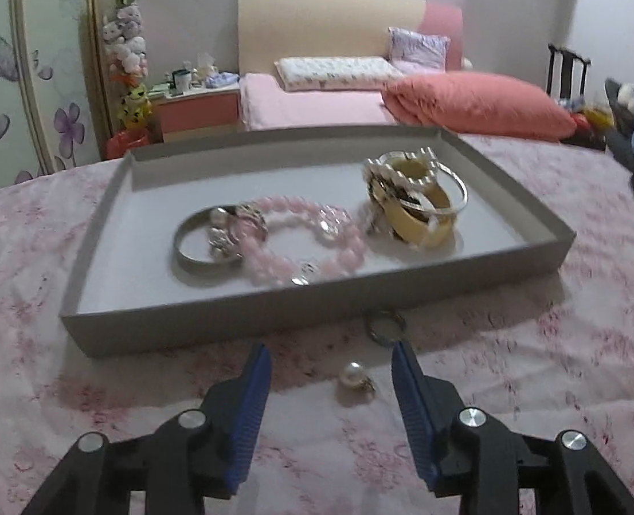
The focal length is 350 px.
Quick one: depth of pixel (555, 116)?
1077mm
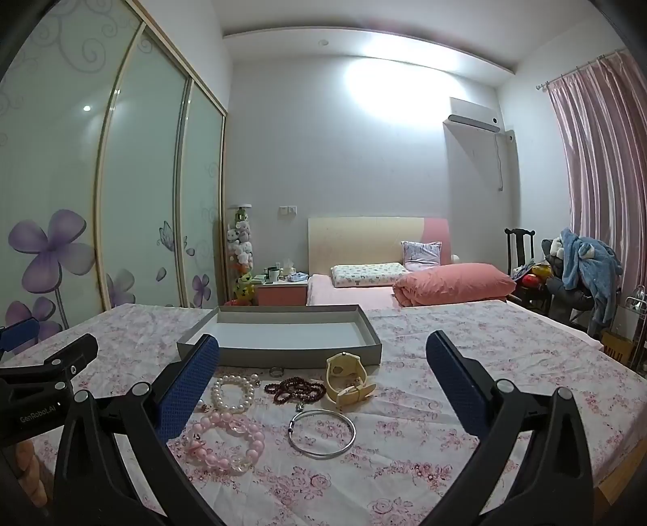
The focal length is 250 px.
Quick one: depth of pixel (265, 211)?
2408mm
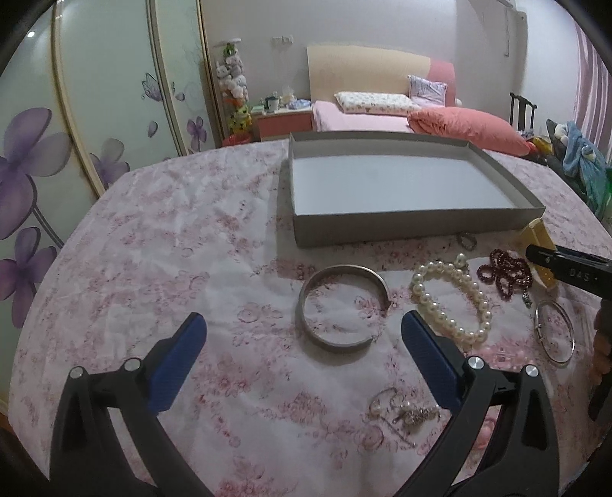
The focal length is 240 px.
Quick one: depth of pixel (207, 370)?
130mm
